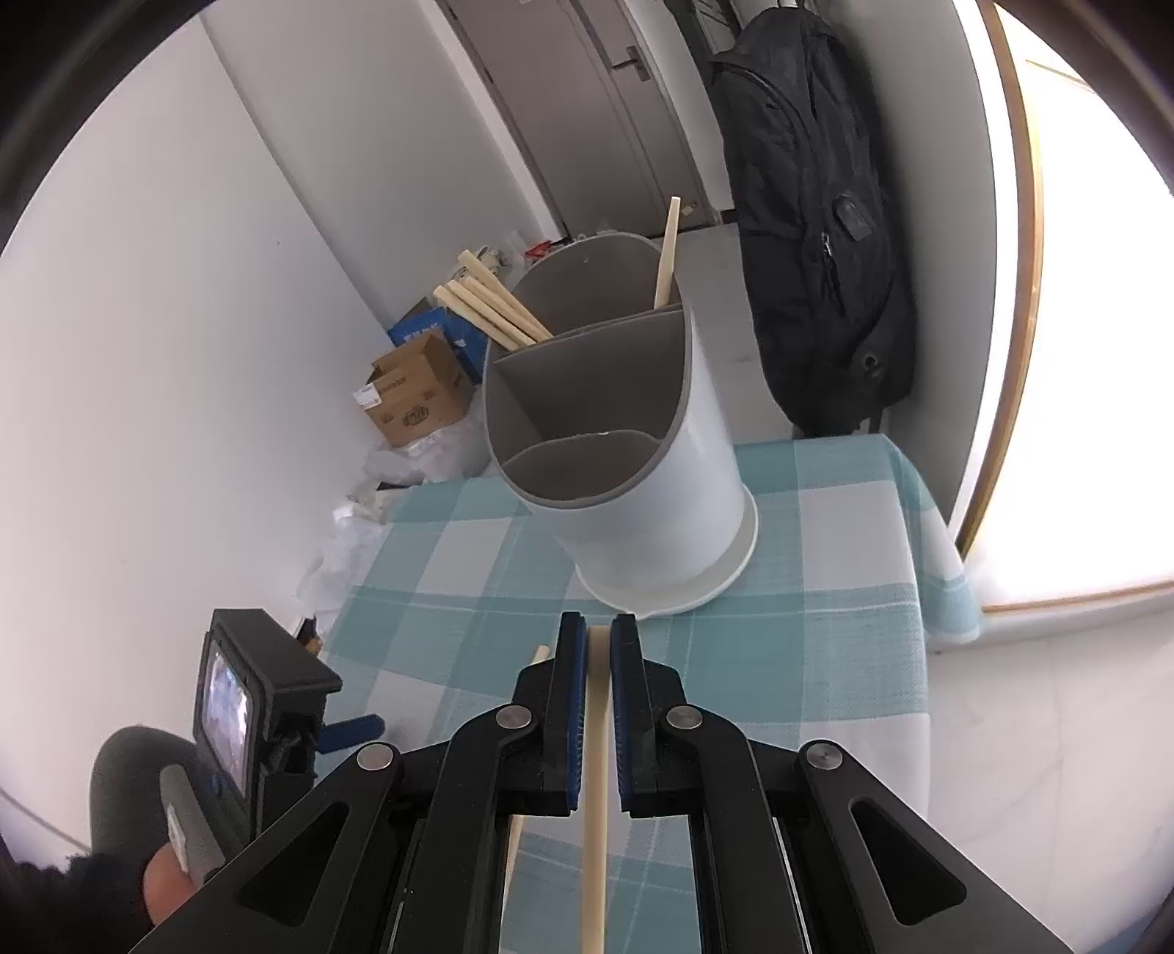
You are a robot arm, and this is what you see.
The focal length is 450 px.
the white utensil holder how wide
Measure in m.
0.103
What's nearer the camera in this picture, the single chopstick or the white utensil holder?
single chopstick
